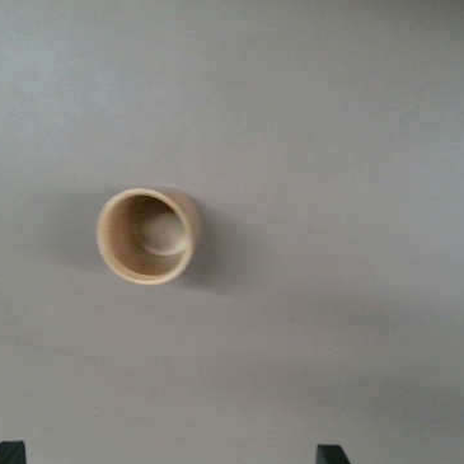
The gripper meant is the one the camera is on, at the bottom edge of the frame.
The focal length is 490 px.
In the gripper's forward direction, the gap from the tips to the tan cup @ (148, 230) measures 15.1 inches.
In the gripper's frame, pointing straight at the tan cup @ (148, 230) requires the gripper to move up.
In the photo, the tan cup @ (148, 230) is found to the left of the gripper.
